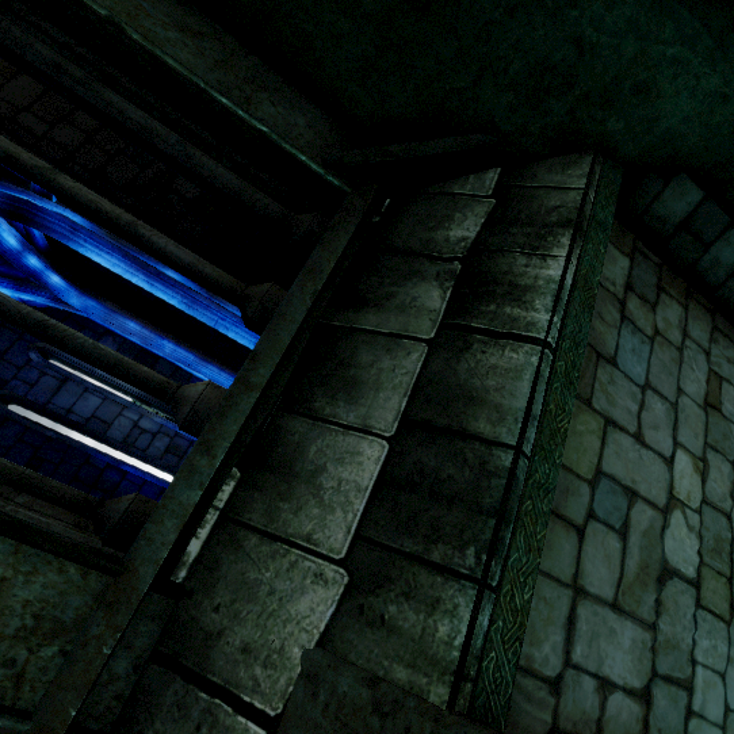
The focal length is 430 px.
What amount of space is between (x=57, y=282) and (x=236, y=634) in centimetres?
786

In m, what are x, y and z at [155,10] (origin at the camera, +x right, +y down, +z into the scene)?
(-1.32, -2.23, 2.93)

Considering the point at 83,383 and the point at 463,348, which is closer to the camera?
the point at 463,348

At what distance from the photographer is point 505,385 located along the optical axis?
219 cm

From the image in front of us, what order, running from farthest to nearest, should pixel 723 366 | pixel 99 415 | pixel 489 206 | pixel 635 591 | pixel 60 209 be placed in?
pixel 99 415 > pixel 60 209 > pixel 723 366 > pixel 489 206 > pixel 635 591

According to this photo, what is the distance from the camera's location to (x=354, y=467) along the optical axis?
213 cm

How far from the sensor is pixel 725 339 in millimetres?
3470

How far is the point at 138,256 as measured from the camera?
17.6 feet

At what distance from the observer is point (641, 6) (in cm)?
243

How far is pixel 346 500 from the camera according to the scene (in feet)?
6.71

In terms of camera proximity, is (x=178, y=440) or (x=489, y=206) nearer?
(x=489, y=206)

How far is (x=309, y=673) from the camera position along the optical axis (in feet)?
5.53

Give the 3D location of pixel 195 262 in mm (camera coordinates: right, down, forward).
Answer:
(-1109, -675, 2937)

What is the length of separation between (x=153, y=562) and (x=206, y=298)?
409 centimetres

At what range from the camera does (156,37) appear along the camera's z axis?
2.87 metres

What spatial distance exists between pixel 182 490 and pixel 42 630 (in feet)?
2.36

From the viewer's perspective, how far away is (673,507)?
2643mm

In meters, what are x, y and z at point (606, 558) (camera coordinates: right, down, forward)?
(1.34, 1.08, 2.30)

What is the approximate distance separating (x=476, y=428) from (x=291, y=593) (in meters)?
1.13

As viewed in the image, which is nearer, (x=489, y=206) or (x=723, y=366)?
(x=489, y=206)

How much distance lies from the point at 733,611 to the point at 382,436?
262 centimetres

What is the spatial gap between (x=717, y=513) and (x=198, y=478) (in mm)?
3320

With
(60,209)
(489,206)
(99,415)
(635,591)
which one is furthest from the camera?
(99,415)
